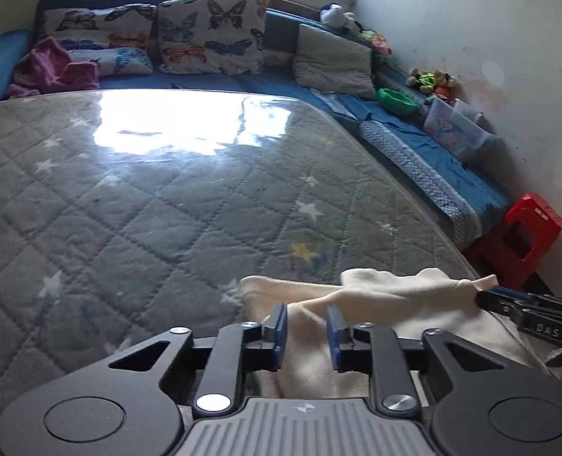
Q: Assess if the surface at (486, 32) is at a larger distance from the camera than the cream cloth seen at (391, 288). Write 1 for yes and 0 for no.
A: 1
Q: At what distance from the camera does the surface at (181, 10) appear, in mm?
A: Roughly 1281 millimeters.
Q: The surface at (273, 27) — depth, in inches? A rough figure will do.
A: Roughly 64 inches.
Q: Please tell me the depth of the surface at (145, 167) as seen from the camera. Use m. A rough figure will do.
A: Roughly 0.28 meters.
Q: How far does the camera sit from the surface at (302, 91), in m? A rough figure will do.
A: Roughly 1.63 meters.
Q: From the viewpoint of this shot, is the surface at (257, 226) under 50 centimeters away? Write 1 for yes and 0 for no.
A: 1
